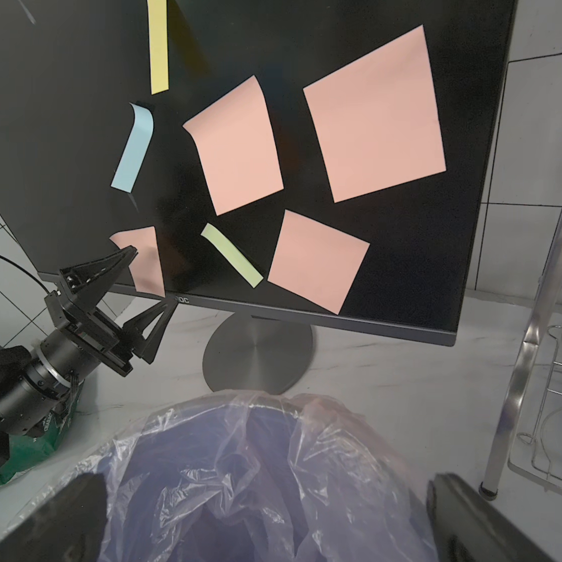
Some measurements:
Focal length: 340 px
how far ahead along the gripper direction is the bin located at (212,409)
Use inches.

The approach depth from the fingertips to the bin located at (212,409) is about 3.5 inches.

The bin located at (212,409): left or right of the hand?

The side of the gripper that the bin located at (212,409) is on is the left.

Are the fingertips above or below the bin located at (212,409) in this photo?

The fingertips appear below the bin located at (212,409) in the photo.

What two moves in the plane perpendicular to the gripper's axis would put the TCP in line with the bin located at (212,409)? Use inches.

In the gripper's own frame, pointing the fingers straight at the bin located at (212,409) calls for a shift of 1.4 inches left and 2.3 inches down.

